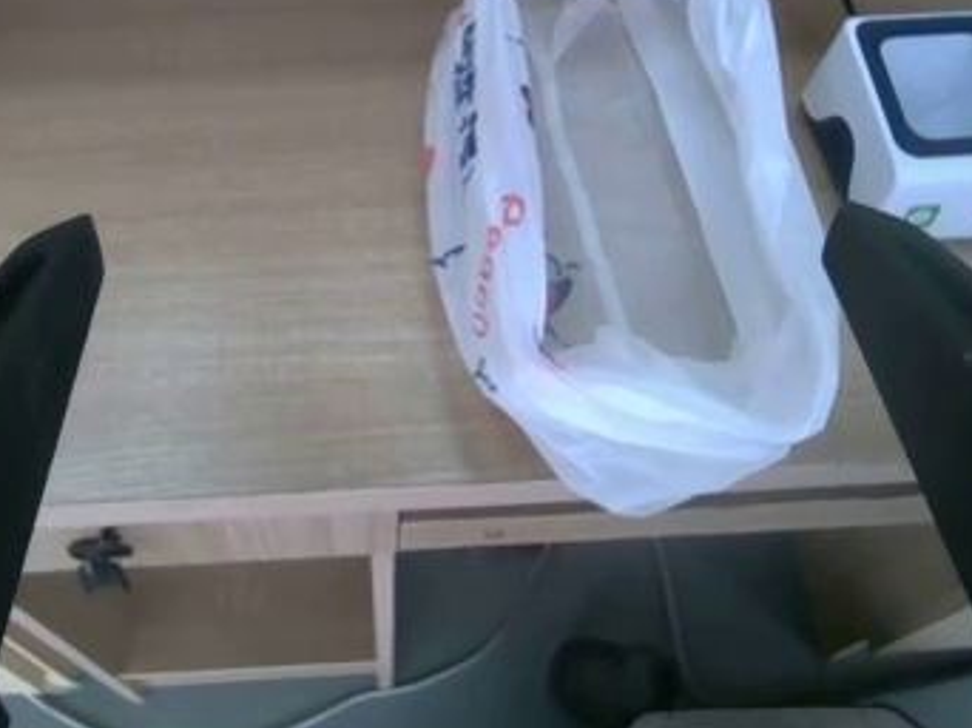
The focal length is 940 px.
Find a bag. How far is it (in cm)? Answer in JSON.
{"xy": [640, 305], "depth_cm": 48.7}
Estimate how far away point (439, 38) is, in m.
0.601
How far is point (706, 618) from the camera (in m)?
1.092
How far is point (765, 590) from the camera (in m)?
1.109
